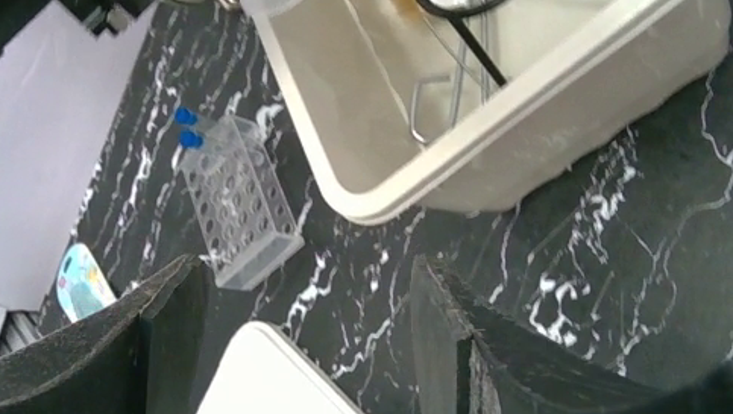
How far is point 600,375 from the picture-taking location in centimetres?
8.3

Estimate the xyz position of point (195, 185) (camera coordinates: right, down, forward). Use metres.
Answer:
(-0.155, -0.019, 0.586)

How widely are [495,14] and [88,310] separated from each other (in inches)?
20.49

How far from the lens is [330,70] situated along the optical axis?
0.398 m

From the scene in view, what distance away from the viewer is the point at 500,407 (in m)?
0.069

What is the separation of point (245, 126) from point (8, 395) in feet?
1.734

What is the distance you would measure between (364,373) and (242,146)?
217 millimetres

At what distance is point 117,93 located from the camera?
764mm

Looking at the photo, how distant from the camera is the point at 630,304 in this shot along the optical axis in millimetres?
373

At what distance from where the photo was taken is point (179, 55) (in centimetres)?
69.4

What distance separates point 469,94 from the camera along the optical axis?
0.449m

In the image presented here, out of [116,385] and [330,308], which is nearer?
[116,385]

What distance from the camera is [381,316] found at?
475 mm

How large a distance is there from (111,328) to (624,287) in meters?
0.334

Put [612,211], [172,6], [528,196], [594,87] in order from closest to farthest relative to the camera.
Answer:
[594,87] → [612,211] → [528,196] → [172,6]

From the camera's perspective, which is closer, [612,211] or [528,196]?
[612,211]

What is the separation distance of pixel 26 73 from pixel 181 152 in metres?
0.227

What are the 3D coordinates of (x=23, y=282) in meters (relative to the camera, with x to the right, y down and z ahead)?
(-0.440, 0.097, 0.824)

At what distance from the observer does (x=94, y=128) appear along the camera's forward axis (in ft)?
2.544

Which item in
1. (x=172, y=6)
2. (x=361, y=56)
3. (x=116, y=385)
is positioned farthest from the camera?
(x=172, y=6)

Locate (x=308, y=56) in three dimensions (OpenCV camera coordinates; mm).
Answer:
(-35, -89, 389)

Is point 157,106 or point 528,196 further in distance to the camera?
point 157,106

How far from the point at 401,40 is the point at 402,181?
0.221 meters
